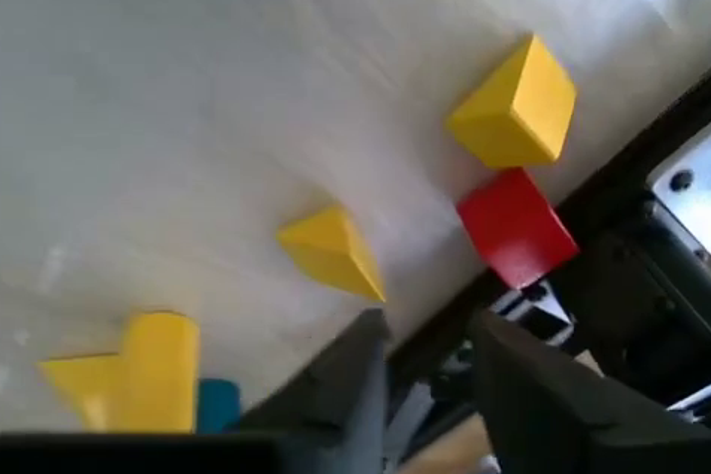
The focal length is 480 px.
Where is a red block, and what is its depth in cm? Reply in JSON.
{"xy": [516, 225], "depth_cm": 17.1}
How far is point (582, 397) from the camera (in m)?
0.064
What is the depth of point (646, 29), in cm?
15.7
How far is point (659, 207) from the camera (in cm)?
18.5
